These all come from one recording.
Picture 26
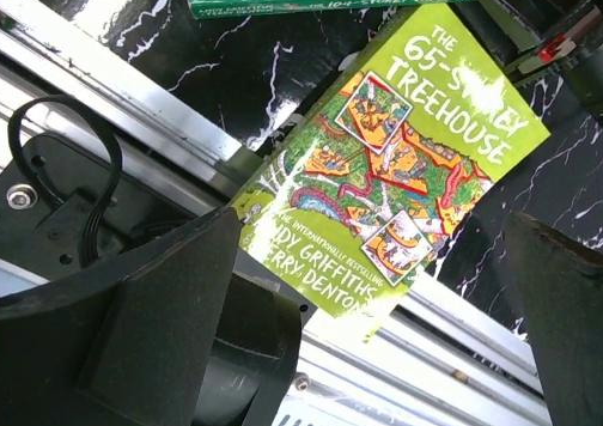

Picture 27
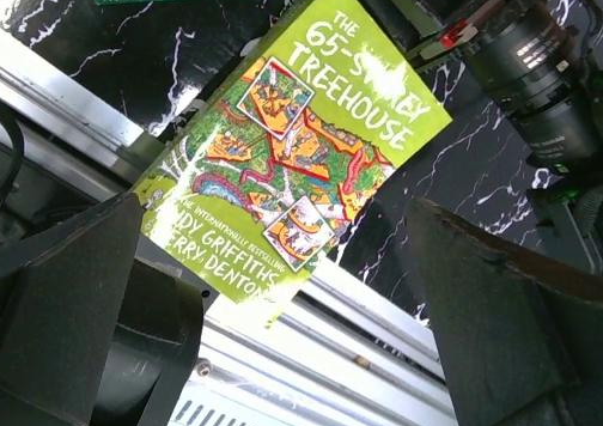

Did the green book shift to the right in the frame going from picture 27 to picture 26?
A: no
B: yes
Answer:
B
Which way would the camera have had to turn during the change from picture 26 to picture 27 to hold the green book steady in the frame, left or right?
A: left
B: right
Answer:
A
